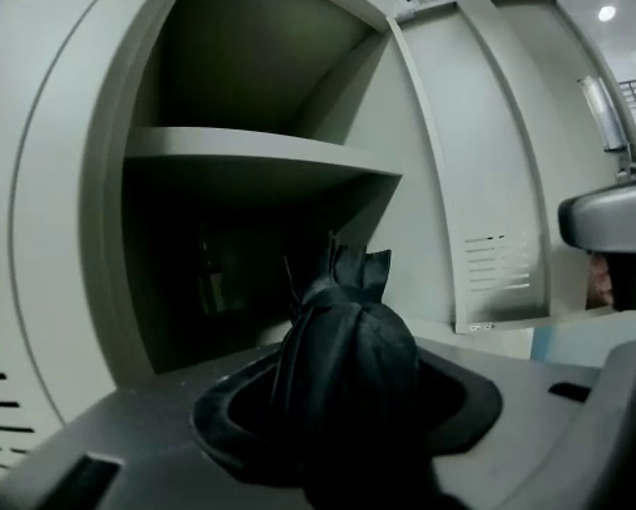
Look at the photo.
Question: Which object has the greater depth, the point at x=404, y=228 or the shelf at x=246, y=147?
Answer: point at x=404, y=228

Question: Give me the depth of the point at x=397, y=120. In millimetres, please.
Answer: 201

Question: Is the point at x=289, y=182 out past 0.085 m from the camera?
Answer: yes

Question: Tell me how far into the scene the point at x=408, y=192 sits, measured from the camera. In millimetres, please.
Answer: 215

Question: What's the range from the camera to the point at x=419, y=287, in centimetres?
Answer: 22.7

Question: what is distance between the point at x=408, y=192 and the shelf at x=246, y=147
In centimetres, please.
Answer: 18.6

